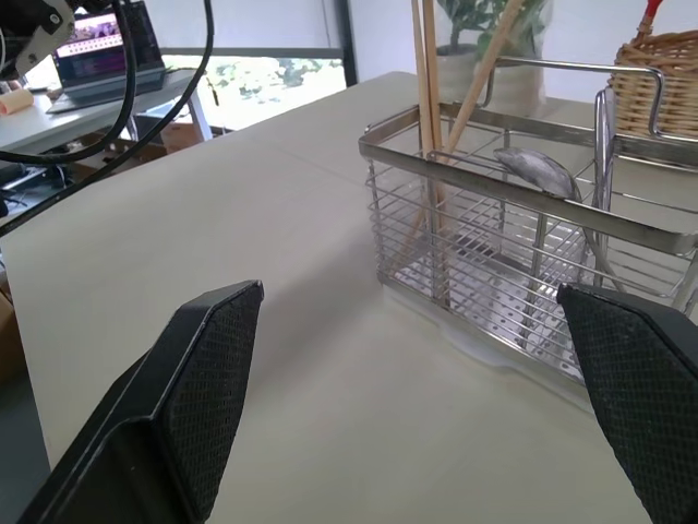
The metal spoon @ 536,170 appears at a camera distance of 21.1 cm.
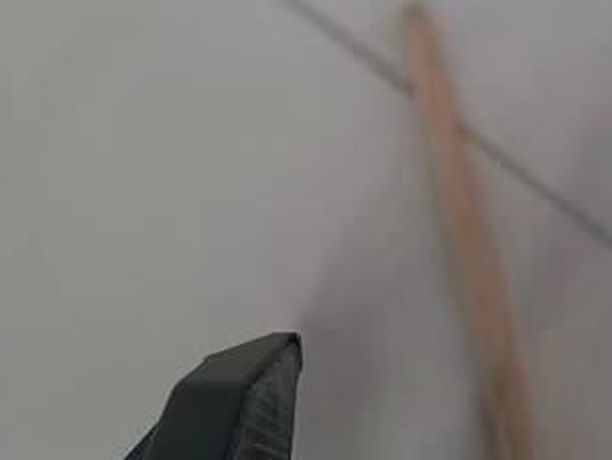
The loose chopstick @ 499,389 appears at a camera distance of 12.2 cm.
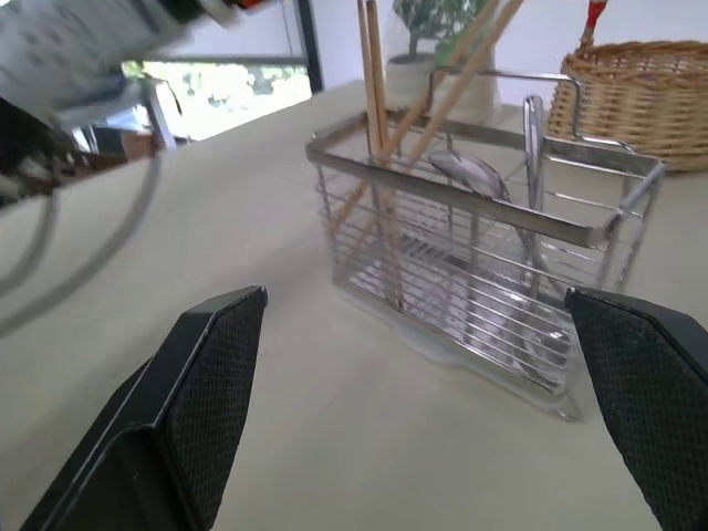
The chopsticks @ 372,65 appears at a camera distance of 33.8 cm.
